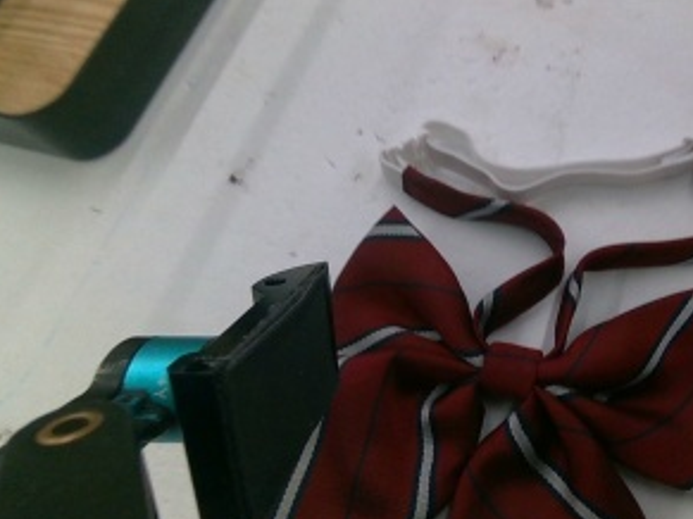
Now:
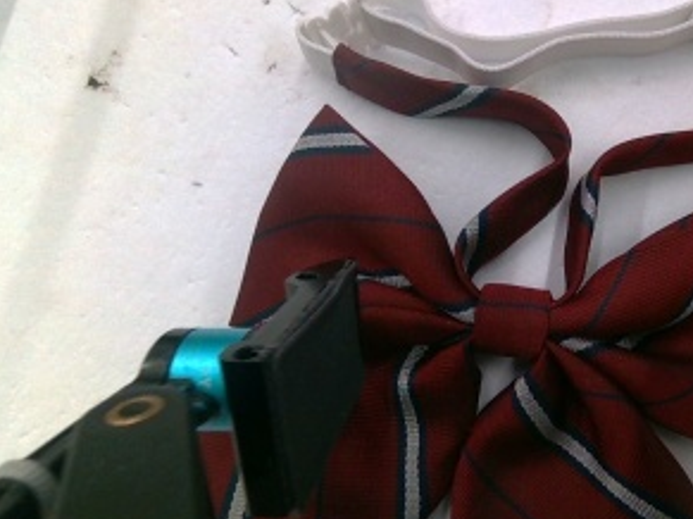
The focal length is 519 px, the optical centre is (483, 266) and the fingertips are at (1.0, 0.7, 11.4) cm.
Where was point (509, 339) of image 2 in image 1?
[506, 382]
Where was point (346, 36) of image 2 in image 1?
[413, 160]
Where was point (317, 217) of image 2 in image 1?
[378, 283]
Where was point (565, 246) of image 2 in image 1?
[556, 319]
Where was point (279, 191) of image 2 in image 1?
[353, 263]
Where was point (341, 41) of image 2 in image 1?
[409, 163]
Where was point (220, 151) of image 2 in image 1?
[313, 232]
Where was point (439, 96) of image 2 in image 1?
[475, 205]
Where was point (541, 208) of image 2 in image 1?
[541, 290]
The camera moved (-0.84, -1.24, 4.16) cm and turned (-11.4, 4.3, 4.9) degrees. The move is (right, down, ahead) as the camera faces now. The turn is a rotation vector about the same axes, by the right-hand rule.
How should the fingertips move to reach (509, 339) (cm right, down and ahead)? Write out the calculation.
Match in image 1: (506, 382)
Lens distortion: small
Without the rotation = (506, 382) rotated by (11.4, -4.3, -4.9) degrees = (472, 276)
Shift in y = 276 - 339 = -63 px
Pixels from centre = 276 - 266 = 10 px
Depth = (focal length * move down - pixels from centre * move ahead) / shift = (519 * (-1.24) - 10 * 4.16) / (-63) = (-643.56 - 41.6) / (-63) = -685.16 / (-63) = 10.9 cm
Right of the camera = (x - centre x) * depth / focal length = (509 - 483) * 10.9 / 519 = 0.5 cm
Down from the camera = (y - centre y) * depth / focal length = (339 - 266) * 10.9 / 519 = 1.5 cm
From the fingertips = (right, down, depth) - fingertips = (0.5, 1.5, 10.9) - (1.0, 0.7, 11.4) = (-0.5, 0.8, -0.5) cm
Between the fingers? yes
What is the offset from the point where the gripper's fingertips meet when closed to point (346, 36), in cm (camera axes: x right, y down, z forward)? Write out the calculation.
Match in image 1: (413, 160)
Lens distortion: small
Without the rotation = (413, 160) rotated by (11.4, -4.3, -4.9) degrees = (353, 53)
Shift in y = 53 - 36 = 17 px
Pixels from centre = 53 - 266 = -213 px
Depth = (focal length * move down - pixels from centre * move ahead) / shift = (519 * (-1.24) - (-213) * 4.16) / 17 = (-643.56 - (-886.08)) / 17 = 242.52 / 17 = 14.3 cm
Right of the camera = (x - centre x) * depth / focal length = (346 - 483) * 14.3 / 519 = -3.8 cm
Down from the camera = (y - centre y) * depth / focal length = (36 - 266) * 14.3 / 519 = -6.3 cm
From the fingertips = (right, down, depth) - fingertips = (-3.8, -6.3, 14.3) - (1.0, 0.7, 11.4) = (-4.8, -7.0, 2.9) cm
Between the fingers? no
